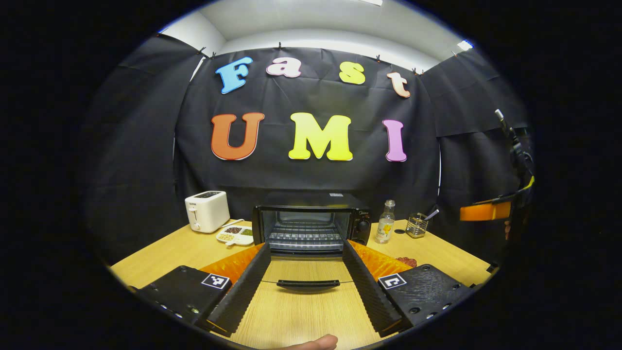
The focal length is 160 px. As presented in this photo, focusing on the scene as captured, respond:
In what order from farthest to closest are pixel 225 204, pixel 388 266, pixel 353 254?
pixel 225 204, pixel 353 254, pixel 388 266

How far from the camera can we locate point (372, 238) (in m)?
0.525

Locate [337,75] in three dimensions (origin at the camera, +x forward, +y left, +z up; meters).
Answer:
(0.803, -0.189, 0.765)

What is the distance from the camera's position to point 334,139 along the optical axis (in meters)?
0.792

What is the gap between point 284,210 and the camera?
38.6cm

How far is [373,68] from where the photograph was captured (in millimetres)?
831

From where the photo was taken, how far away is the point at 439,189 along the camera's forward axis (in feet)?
2.639

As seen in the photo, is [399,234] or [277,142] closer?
[399,234]

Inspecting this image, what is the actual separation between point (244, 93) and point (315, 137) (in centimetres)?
52.7

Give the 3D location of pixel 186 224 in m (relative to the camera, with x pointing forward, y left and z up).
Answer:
(0.704, 0.768, -0.335)

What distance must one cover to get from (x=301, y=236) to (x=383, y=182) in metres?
0.576

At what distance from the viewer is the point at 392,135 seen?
0.798 metres

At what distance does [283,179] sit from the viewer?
752mm

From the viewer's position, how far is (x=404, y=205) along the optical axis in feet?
2.650

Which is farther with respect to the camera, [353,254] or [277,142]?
[277,142]

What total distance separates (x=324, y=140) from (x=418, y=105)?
2.721 feet

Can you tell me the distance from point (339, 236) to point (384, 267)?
1.386ft
